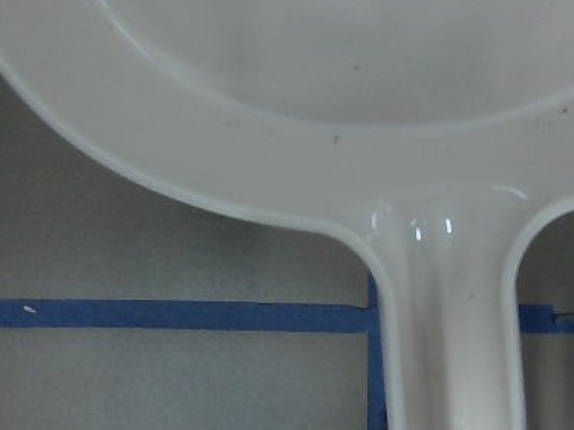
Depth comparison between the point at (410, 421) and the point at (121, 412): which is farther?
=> It would be the point at (121, 412).
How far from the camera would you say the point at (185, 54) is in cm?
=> It's 21.3cm away.
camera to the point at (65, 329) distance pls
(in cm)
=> 24.3cm.
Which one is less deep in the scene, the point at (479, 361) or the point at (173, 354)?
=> The point at (479, 361) is closer to the camera.
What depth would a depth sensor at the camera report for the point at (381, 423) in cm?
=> About 23.5cm.
